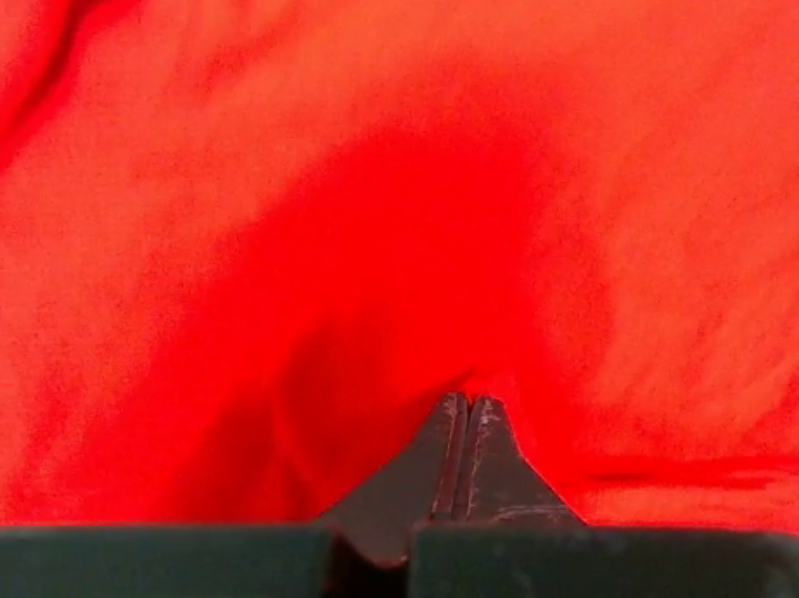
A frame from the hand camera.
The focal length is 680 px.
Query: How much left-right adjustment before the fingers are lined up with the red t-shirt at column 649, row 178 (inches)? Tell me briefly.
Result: Looks like 1.8 inches right.
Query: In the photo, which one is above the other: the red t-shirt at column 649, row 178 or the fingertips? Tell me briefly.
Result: In the photo, the red t-shirt at column 649, row 178 is above the fingertips.
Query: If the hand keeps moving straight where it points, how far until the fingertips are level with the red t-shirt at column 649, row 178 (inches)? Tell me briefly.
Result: Roughly 2.5 inches ahead of the tips.
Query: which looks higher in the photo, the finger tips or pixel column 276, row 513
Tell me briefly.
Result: The finger tips are higher in the photo.
